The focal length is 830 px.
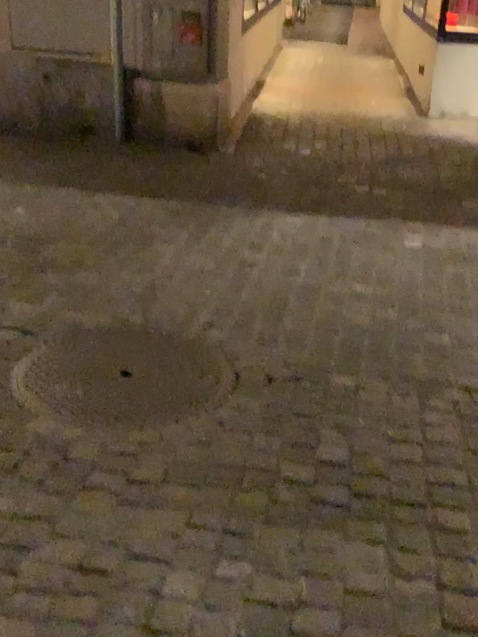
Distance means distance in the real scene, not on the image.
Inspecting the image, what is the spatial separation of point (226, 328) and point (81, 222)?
4.43 feet

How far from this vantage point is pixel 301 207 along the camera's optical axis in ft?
15.0

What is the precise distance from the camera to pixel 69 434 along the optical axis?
7.82 feet

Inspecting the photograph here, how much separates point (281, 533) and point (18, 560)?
24.0 inches

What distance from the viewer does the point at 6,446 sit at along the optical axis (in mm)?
2307

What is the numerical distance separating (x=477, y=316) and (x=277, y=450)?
1351mm

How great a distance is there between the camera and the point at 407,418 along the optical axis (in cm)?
257

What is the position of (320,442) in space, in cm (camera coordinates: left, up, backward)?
(-24, -36, -241)

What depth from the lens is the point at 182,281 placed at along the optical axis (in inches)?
140

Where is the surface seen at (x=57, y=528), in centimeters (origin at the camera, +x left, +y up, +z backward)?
(43, -50, -197)

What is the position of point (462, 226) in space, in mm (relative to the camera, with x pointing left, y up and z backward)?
(-1197, 494, -4410)

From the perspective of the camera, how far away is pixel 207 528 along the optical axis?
201 centimetres

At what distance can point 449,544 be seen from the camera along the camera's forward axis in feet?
6.54

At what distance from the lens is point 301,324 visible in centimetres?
320

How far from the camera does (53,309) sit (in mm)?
3239
